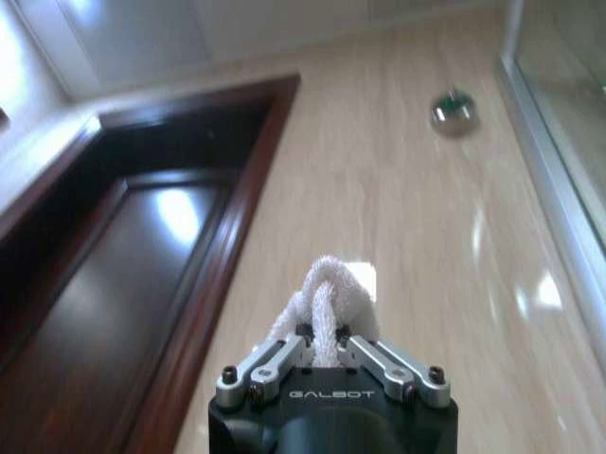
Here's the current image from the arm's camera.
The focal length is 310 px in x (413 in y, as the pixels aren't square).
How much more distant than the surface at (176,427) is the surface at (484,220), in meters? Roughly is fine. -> roughly 0.09 m
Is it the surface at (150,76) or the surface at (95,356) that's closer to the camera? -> the surface at (95,356)
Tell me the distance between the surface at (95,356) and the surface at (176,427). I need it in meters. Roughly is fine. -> roughly 0.41 m
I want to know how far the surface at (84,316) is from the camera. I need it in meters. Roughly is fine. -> roughly 0.77 m
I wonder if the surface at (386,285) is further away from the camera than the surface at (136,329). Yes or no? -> no
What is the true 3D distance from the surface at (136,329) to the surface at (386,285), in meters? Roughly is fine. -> roughly 0.57 m
